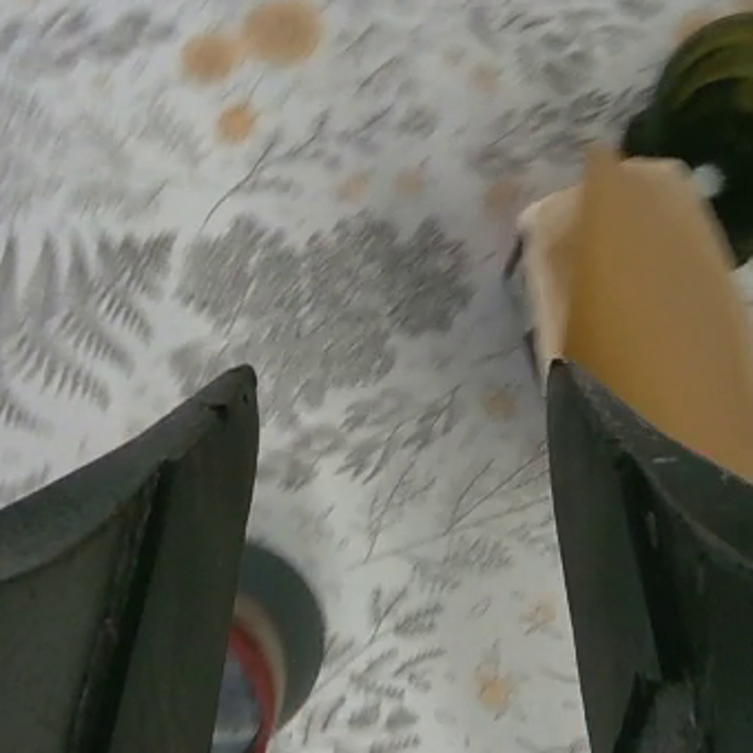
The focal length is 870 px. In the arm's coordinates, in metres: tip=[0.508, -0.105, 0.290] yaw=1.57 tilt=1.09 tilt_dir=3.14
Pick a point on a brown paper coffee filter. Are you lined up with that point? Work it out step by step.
Brown paper coffee filter: pixel (661, 328)
Going straight down, the gripper lands at: (408, 443)
Offset right in the picture ≈ 0.086 m
Offset up in the picture ≈ 0.033 m
Picture right, in the arm's axes = (cos(yaw), sin(yaw)) = (cos(1.57), sin(1.57)) = (0.001, 1.000)
Picture up, in the arm's axes = (-sin(yaw), cos(yaw)) = (-1.000, 0.001)
Move = offset right × picture right + offset up × picture up = 0.086 × (0.001, 1.000) + 0.033 × (-1.000, 0.001) = (-0.033, 0.086) m
Target = tip + move = (0.508, -0.105) + (-0.033, 0.086) = (0.475, -0.019) m
Distance to move = √((-0.033)² + 0.086²) = 0.092 m
Lined up (within 0.02 m)? 0.092 ≥ 0.02, so no
